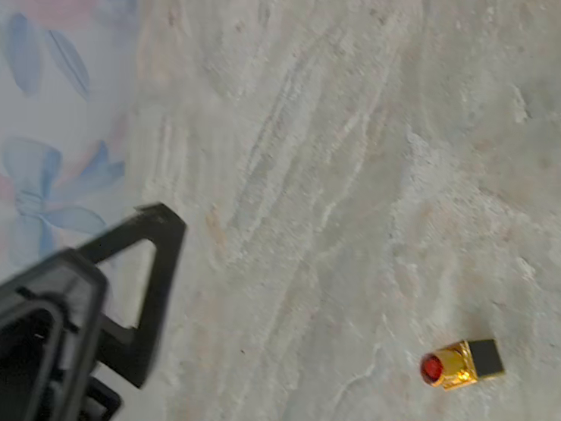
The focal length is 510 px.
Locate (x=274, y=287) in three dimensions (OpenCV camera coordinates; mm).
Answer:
(-1, 64, 453)

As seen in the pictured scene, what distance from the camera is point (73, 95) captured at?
72.5 cm

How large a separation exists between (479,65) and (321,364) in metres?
0.238

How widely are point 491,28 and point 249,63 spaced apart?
0.849ft

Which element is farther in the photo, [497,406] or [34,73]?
[34,73]

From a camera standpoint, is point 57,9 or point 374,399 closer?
point 374,399

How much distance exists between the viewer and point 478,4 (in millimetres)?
331

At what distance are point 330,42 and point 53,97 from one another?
40.9cm

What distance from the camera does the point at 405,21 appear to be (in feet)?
1.240

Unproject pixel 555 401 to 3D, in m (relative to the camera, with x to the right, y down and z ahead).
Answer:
(0.154, 0.100, 0.253)

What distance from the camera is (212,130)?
55.9 centimetres

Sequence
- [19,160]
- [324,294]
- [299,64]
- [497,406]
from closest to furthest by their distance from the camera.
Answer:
[497,406], [324,294], [299,64], [19,160]

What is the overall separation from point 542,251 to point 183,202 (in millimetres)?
400

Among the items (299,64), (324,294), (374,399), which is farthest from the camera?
(299,64)

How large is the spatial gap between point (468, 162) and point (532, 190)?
0.049 m

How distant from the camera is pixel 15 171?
2.232 ft

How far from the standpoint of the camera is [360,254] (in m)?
0.382

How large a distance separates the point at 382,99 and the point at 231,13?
23.2cm

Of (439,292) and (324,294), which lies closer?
(439,292)

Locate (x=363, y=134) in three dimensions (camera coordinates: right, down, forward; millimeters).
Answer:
(67, -53, 395)

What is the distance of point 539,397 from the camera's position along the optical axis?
26.0 cm

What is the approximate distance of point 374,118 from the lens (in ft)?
1.275

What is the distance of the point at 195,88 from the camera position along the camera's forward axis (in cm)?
59.1
